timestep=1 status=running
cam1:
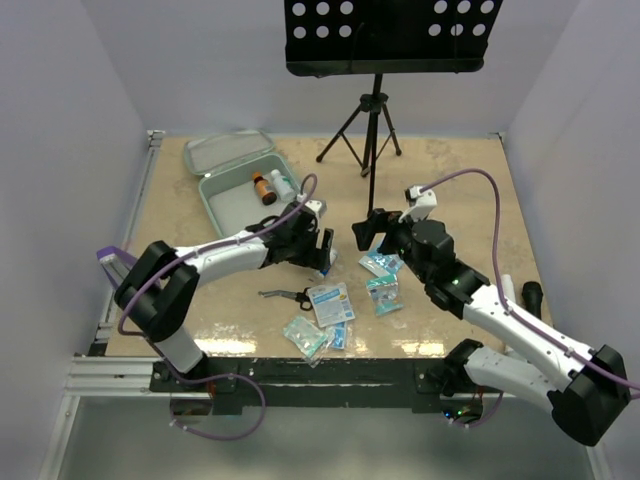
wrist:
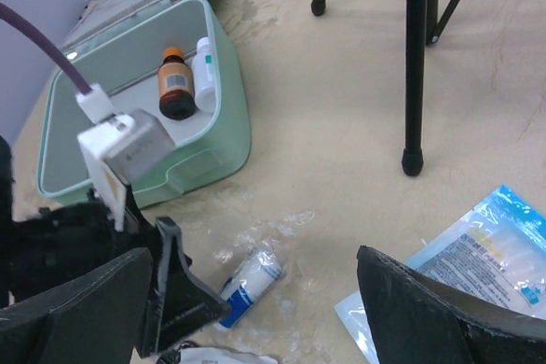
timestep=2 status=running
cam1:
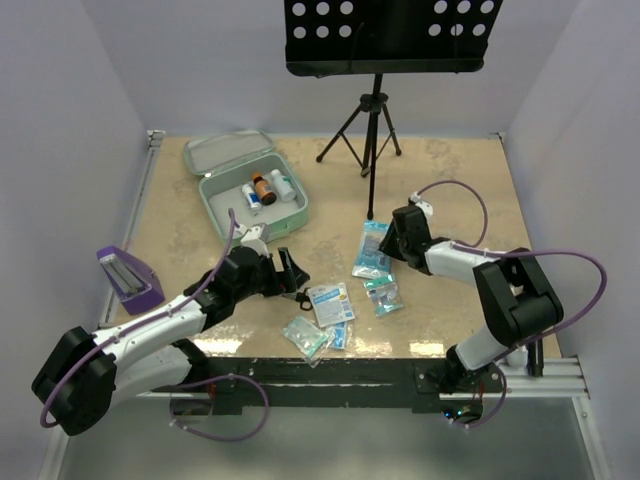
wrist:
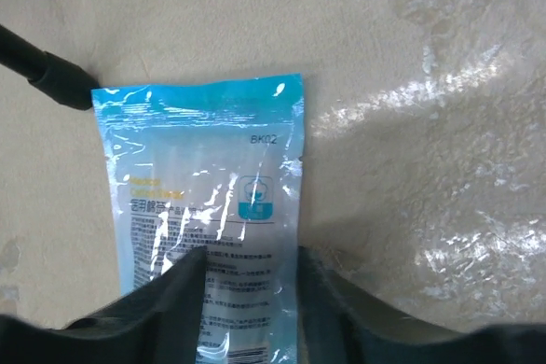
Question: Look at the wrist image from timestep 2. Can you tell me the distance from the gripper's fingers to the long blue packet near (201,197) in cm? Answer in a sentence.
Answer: The distance from the fingertips to the long blue packet near (201,197) is 3.1 cm.

